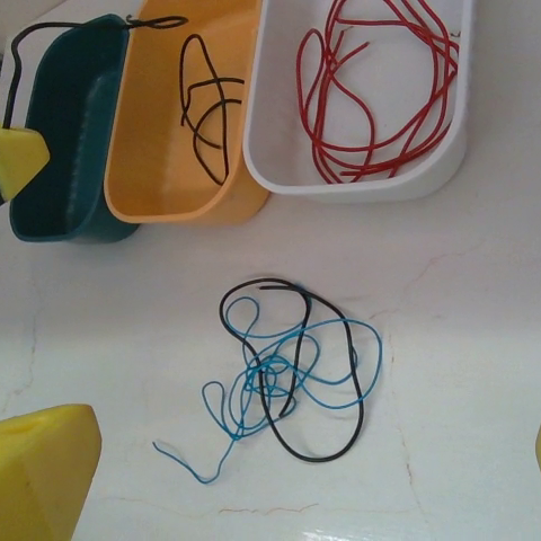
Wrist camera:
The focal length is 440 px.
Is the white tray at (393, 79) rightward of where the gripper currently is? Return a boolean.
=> True
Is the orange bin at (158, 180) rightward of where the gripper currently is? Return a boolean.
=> False
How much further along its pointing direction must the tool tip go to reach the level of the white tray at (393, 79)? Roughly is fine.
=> 12 inches.
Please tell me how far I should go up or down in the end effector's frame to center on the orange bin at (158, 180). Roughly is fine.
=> 2 inches down.
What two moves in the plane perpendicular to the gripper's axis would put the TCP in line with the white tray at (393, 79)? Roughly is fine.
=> 2 inches right, 2 inches up.
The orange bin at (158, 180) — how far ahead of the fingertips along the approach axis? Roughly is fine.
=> 15 inches.
